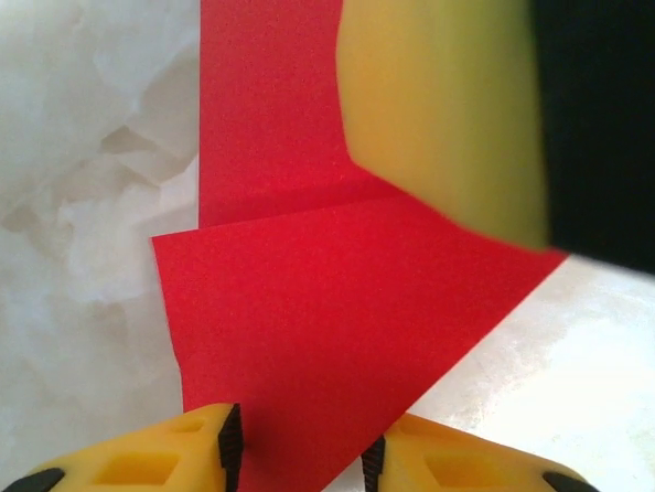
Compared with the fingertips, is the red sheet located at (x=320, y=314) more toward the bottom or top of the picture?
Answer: top
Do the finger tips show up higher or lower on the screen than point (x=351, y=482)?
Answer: higher
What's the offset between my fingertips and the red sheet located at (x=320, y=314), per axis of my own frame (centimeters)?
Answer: right 0.4, up 2.0, forward 1.3
